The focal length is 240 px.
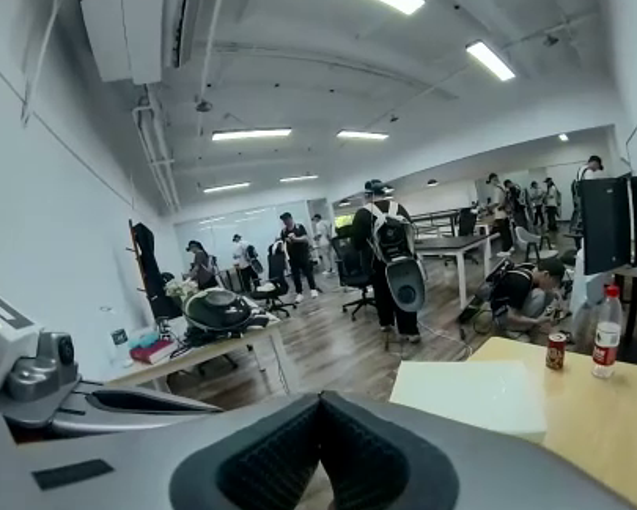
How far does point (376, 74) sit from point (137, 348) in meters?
4.332

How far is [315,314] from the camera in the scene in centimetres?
352.5

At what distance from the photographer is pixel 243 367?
90.28 inches

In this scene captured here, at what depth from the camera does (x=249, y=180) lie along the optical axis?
579.7cm

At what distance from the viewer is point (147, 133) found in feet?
7.387

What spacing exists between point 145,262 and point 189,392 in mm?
1333

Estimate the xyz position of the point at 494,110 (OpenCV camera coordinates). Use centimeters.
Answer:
(328.1, -277.6, 353.2)

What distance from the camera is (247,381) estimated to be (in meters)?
2.018

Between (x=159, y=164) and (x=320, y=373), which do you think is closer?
(x=320, y=373)

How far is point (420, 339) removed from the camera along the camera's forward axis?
2.106 meters

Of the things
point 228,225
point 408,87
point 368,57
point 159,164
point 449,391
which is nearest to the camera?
point 449,391

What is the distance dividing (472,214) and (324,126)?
148.32 inches

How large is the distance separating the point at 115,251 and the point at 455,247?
345.6cm

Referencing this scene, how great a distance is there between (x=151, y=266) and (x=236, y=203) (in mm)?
3932

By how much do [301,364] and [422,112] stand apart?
5.647 meters

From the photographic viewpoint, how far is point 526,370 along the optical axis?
42.6 centimetres

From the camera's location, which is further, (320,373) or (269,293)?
(269,293)

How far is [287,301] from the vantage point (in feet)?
14.008

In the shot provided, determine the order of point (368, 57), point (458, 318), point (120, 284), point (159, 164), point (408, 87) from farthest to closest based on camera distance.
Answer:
point (408, 87) > point (159, 164) > point (368, 57) > point (458, 318) > point (120, 284)

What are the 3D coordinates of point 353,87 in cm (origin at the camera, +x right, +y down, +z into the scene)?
(61.1, -304.0, 384.0)

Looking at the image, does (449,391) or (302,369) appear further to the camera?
(302,369)

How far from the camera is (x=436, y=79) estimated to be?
342.7 cm

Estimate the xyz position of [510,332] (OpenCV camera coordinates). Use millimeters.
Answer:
(1696, 662, 1686)
